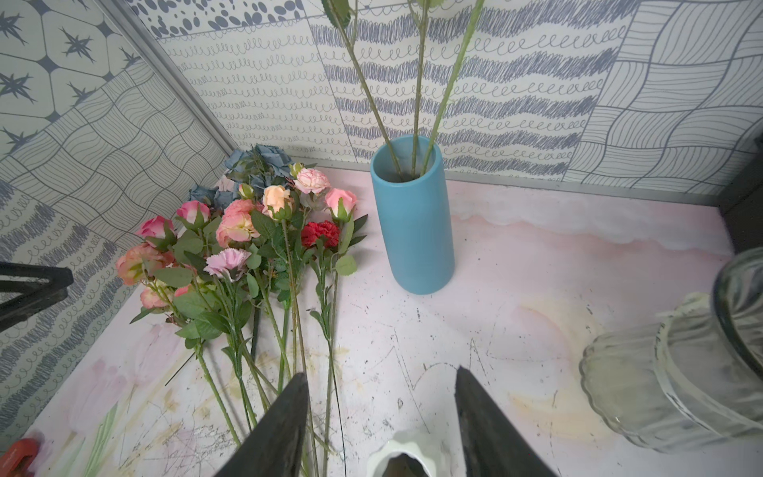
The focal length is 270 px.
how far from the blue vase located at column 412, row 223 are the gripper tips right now Roughly 19.5 centimeters
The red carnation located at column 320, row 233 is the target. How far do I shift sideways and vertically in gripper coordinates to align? 9.9 centimeters to the left, then 11.2 centimeters down
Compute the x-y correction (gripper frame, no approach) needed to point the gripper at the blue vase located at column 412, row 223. 3.4 centimeters to the right, then 2.7 centimeters down
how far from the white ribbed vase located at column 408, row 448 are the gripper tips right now Roughly 11.2 centimeters
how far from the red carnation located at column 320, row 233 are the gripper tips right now Roughly 36.7 centimeters
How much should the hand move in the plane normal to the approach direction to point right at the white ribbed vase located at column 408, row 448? 1.9 centimeters to the right, then 10.5 centimeters down
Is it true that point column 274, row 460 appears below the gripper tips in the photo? Yes
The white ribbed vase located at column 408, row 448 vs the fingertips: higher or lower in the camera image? Lower
